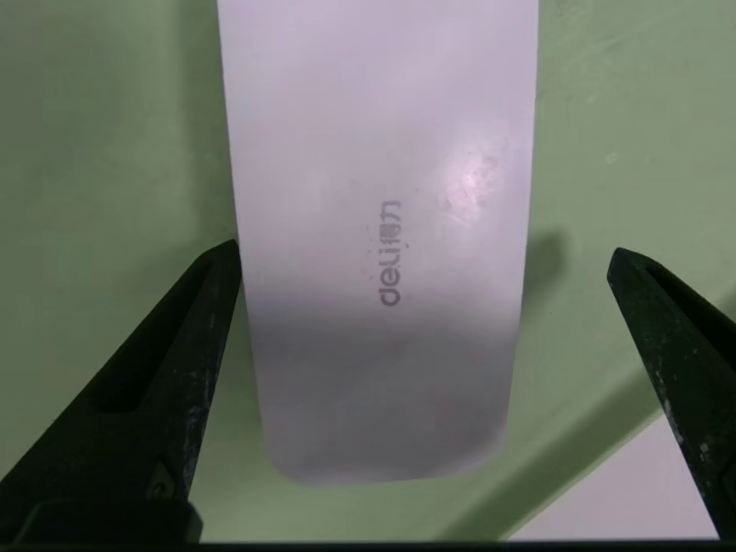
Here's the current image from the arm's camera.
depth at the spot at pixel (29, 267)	126 mm
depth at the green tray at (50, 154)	118 mm
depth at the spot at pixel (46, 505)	60 mm
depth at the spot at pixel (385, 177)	96 mm
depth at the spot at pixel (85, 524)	59 mm
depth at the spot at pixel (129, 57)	113 mm
